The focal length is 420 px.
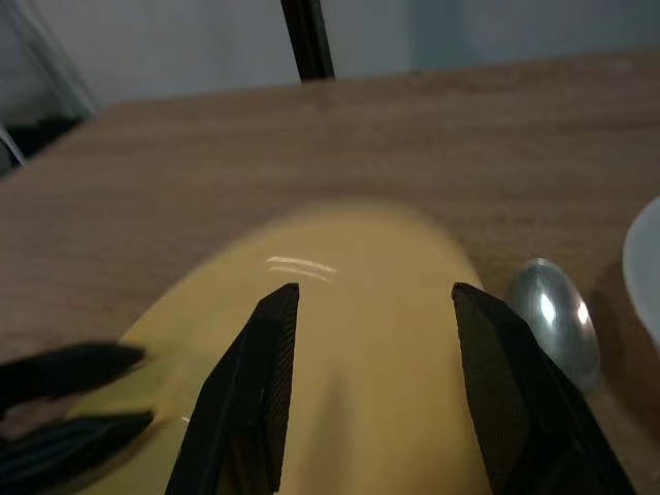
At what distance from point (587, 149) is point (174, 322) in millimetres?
271

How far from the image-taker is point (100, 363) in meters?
0.203

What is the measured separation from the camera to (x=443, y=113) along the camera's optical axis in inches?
13.86

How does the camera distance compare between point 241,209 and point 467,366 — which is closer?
point 467,366

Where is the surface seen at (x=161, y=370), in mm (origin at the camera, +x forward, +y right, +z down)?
(205, -84, 64)

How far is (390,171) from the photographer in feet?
0.991

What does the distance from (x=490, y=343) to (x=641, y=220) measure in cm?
11.5

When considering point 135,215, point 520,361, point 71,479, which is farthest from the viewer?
point 135,215

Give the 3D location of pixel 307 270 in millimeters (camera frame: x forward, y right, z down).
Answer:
(229, -13, 17)

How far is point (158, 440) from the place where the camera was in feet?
0.581

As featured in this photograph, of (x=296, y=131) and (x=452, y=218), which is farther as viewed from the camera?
(x=296, y=131)

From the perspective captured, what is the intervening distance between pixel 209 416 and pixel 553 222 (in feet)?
0.689

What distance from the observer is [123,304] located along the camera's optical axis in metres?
0.259

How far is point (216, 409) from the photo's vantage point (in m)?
0.066

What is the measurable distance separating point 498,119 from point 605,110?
0.232 ft

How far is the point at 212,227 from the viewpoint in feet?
0.993

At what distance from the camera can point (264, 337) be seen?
79mm
